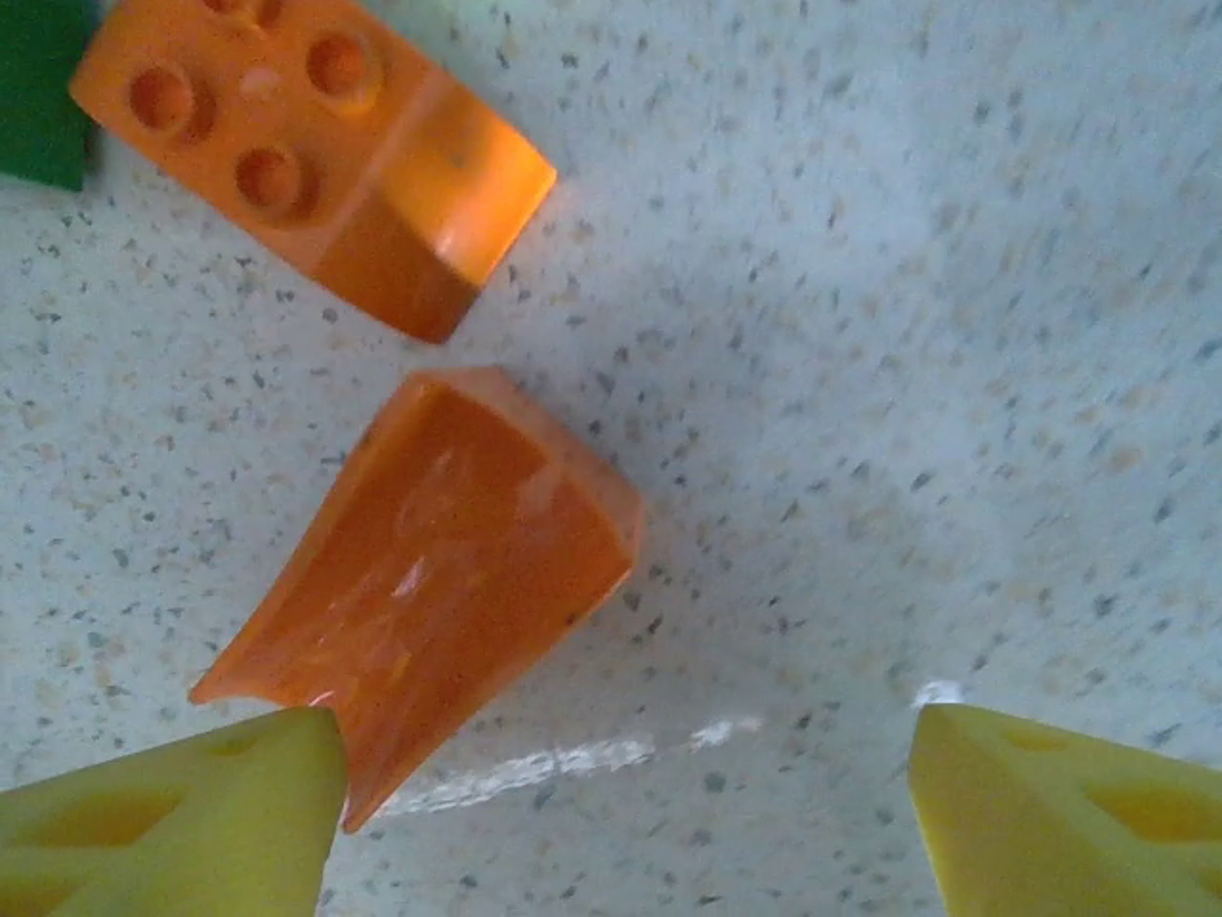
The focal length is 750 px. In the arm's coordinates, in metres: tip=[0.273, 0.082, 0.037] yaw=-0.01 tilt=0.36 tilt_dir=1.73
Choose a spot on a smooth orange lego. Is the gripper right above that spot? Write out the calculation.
Smooth orange lego: at (430, 574)
Going straight down, the gripper lands at: (635, 661)
Offset right in the picture: about -0.024 m
Offset up in the picture: about 0.022 m
Picture right, in the arm's axes = (cos(yaw), sin(yaw)) = (cos(-0.01), sin(-0.01)) = (1.000, -0.010)
Picture up, in the arm's axes = (-sin(yaw), cos(yaw)) = (0.010, 1.000)
Move = offset right * picture right + offset up * picture up = -0.024 * (1.000, -0.010) + 0.022 * (0.010, 1.000) = (-0.024, 0.022) m
Target = tip + move = (0.273, 0.082) + (-0.024, 0.022) = (0.249, 0.104) m
Distance to move = sqrt((-0.024)^2 + 0.022^2) = 0.033 m
Lined up (within 0.02 m)? 0.033 >= 0.02, so no
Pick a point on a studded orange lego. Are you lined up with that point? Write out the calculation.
Studded orange lego: at (316, 144)
Going straight down, the gripper lands at: (635, 661)
Offset right in the picture: about -0.038 m
Offset up in the picture: about 0.075 m
Picture right, in the arm's axes = (cos(yaw), sin(yaw)) = (cos(-0.01), sin(-0.01)) = (1.000, -0.010)
Picture up, in the arm's axes = (-sin(yaw), cos(yaw)) = (0.010, 1.000)
Move = offset right * picture right + offset up * picture up = -0.038 * (1.000, -0.010) + 0.075 * (0.010, 1.000) = (-0.037, 0.075) m
Target = tip + move = (0.273, 0.082) + (-0.037, 0.075) = (0.236, 0.157) m
Distance to move = sqrt((-0.037)^2 + 0.075^2) = 0.084 m
Lined up (within 0.02 m)? 0.084 >= 0.02, so no
